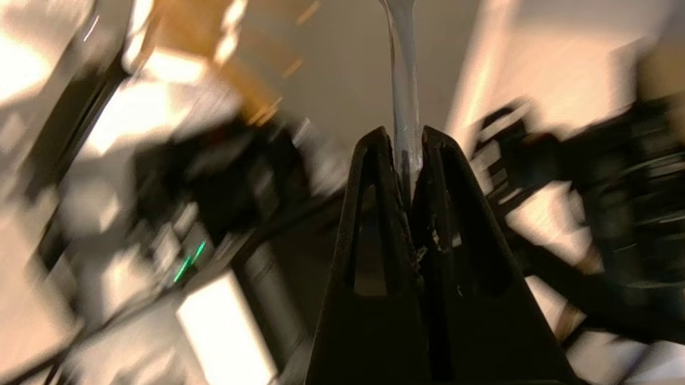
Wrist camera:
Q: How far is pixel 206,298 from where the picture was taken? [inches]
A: 19.6
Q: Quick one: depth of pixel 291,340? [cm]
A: 54.1
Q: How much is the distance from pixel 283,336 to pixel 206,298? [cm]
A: 9.7
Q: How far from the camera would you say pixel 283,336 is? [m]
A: 0.539
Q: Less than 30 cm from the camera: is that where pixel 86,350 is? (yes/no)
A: No
